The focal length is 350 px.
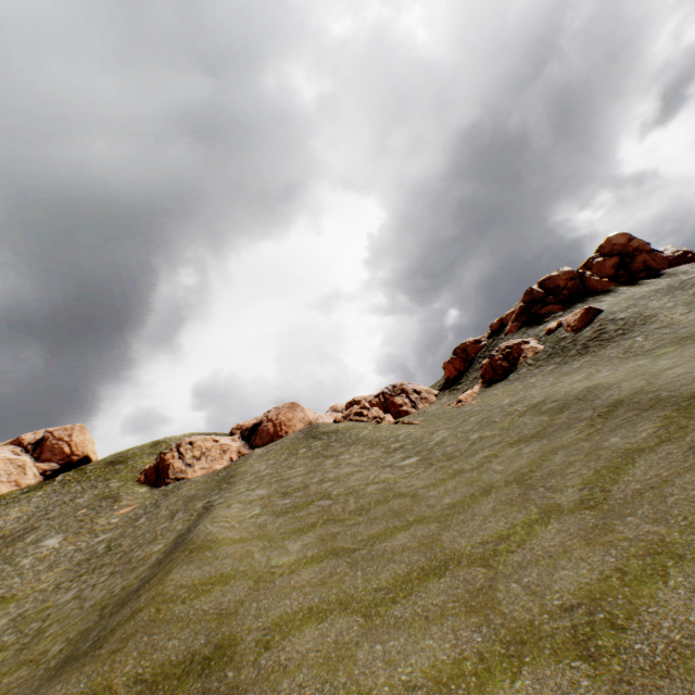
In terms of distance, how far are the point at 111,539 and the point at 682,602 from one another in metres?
35.5

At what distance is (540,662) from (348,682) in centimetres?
326

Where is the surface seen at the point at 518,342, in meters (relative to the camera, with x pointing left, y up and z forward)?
(-16.95, 0.48, 34.44)

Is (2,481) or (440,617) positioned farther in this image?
(2,481)

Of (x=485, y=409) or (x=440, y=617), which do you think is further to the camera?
(x=485, y=409)

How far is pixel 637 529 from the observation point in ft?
23.5

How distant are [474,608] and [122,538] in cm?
3014

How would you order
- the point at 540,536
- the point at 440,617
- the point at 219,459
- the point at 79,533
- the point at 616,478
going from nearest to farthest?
the point at 440,617 → the point at 540,536 → the point at 616,478 → the point at 79,533 → the point at 219,459

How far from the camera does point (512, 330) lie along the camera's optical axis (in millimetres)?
40594

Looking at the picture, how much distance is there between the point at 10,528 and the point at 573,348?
61995 mm

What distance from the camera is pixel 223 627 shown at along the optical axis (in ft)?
30.3

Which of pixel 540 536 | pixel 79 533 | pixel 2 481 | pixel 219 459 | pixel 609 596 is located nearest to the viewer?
pixel 609 596

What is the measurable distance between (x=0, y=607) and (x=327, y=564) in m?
24.5

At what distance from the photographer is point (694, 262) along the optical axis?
3931cm

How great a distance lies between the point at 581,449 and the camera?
464 inches

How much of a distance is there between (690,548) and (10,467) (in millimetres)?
83676

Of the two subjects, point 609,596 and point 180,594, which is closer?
point 609,596

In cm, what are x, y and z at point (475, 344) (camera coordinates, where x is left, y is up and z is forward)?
(-1757, 37, 4784)

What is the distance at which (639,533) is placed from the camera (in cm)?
704

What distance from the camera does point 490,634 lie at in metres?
6.30

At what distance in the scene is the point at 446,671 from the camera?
581 cm

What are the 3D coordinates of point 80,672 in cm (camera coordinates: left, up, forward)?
(702, -857, 916)

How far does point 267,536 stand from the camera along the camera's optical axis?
14.7 meters
